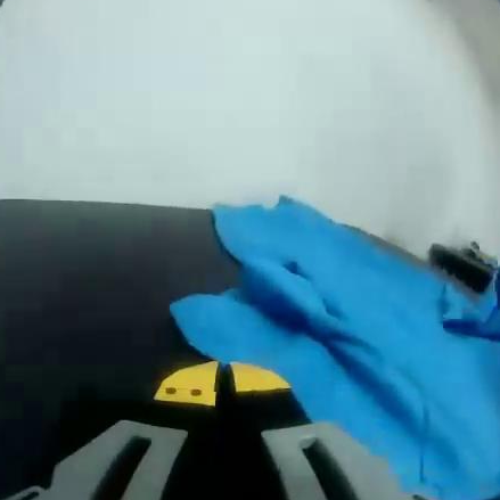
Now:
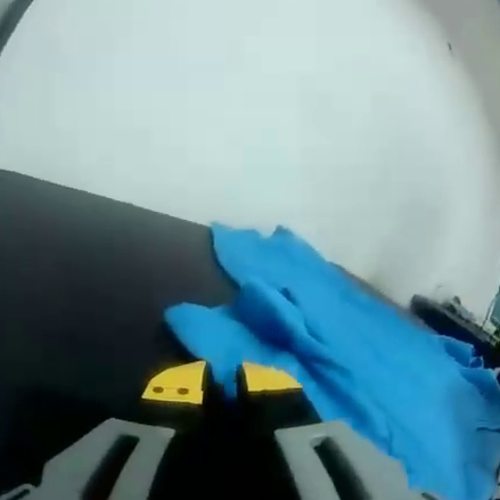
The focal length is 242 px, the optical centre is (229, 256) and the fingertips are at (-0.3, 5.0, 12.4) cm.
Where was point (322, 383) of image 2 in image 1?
[345, 364]
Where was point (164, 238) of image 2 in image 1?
[162, 232]
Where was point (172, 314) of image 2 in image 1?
[179, 308]
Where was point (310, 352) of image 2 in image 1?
[327, 331]
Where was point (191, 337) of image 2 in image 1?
[201, 330]
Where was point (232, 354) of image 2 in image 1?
[244, 343]
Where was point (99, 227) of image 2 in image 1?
[95, 235]
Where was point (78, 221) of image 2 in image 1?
[73, 234]
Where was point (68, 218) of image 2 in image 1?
[63, 232]
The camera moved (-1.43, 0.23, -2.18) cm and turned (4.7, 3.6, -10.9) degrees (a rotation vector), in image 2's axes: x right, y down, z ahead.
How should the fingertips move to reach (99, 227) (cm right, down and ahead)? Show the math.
In image 1: (95, 235)
Lens distortion: too large to triangulate
Depth ≈ 27.3 cm
Right of the camera ≈ -16.5 cm
Down from the camera ≈ -3.7 cm
From the fingertips = (right, down, depth) - fingertips = (-16.5, -3.7, 27.3) - (-0.3, 5.0, 12.4) = (-16.2, -8.7, 14.9) cm
Is that point where the fingertips would close? no
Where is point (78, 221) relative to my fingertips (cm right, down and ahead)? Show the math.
In image 1: (73, 234)
Lens distortion: too large to triangulate
Depth ≈ 26.5 cm
Right of the camera ≈ -19.6 cm
Down from the camera ≈ -4.5 cm
From the fingertips = (right, down, depth) - fingertips = (-19.6, -4.5, 26.5) - (-0.3, 5.0, 12.4) = (-19.3, -9.5, 14.1) cm
Is that point where the fingertips would close? no
